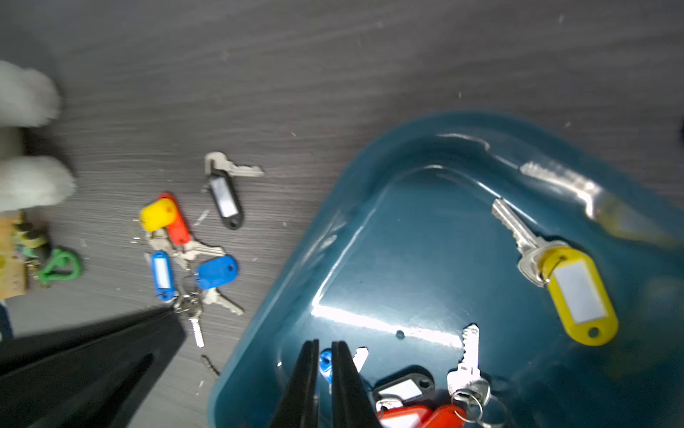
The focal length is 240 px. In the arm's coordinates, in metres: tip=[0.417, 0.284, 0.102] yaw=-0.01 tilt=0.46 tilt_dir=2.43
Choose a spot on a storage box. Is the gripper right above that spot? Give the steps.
Storage box: at (407, 259)
Going straight down, the gripper lands at: (374, 273)
Error right in the picture: about 0.021 m
Error up in the picture: about 0.012 m
Picture right, in the arm's axes = (cos(yaw), sin(yaw)) = (cos(-0.01), sin(-0.01)) = (1.000, -0.010)
Picture up, in the arm's axes = (-sin(yaw), cos(yaw)) = (0.010, 1.000)
Move = error right * picture right + error up * picture up = 0.021 * (1.000, -0.010) + 0.012 * (0.010, 1.000) = (0.021, 0.012) m
Goal = tip + move = (0.417, 0.284) + (0.021, 0.012) = (0.438, 0.296) m
Distance to move = sqrt(0.021^2 + 0.012^2) = 0.024 m
Lined up (within 0.02 m)? 0.024 >= 0.02, so no
